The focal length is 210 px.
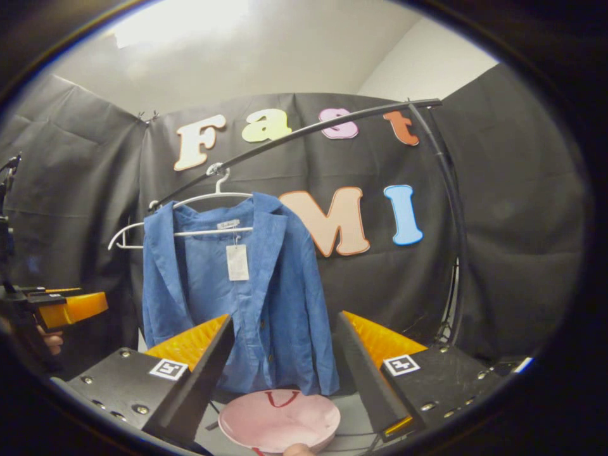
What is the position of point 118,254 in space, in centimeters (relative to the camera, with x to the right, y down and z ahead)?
(-72.5, 11.4, 54.0)

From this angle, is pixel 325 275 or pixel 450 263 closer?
pixel 325 275

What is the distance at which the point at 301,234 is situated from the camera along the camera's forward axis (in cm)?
44.3

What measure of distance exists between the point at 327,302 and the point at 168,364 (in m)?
0.770

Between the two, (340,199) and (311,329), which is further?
(340,199)

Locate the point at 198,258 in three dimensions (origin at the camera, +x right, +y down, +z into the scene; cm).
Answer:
(-24.2, 7.9, 41.8)

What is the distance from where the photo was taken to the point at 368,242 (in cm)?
80.2

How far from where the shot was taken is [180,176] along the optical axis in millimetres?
745

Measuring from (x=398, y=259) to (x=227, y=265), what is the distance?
0.700 metres

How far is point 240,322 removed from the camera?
1.425ft

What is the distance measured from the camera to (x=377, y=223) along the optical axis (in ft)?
2.666

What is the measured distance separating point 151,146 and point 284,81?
1032 mm

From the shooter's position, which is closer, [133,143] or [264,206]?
[264,206]

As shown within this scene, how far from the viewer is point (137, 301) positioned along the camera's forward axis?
58.7cm

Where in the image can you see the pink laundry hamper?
(282, 421)

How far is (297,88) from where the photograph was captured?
113.5 centimetres

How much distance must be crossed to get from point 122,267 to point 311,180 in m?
0.887

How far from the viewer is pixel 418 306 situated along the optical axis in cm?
81.7
